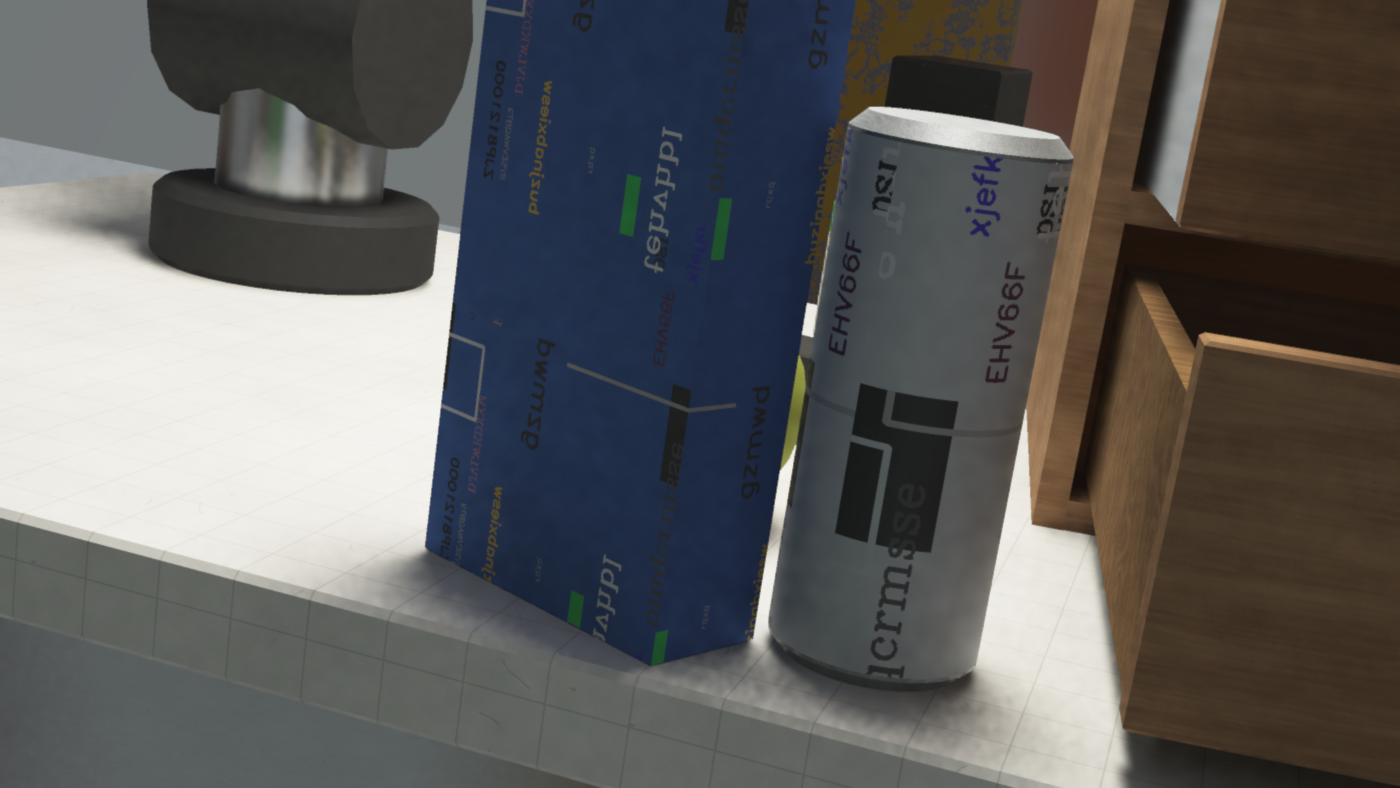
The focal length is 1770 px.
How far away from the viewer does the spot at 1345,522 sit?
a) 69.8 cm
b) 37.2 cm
b

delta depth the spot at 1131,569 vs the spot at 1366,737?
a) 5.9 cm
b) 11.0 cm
a

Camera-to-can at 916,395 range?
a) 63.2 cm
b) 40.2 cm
b

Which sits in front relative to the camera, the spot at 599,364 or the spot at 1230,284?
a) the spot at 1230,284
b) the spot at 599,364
b

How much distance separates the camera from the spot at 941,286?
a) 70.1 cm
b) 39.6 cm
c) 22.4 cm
b

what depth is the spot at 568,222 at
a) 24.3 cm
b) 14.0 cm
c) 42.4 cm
c

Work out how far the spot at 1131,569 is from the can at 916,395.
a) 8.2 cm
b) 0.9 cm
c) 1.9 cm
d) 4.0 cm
a

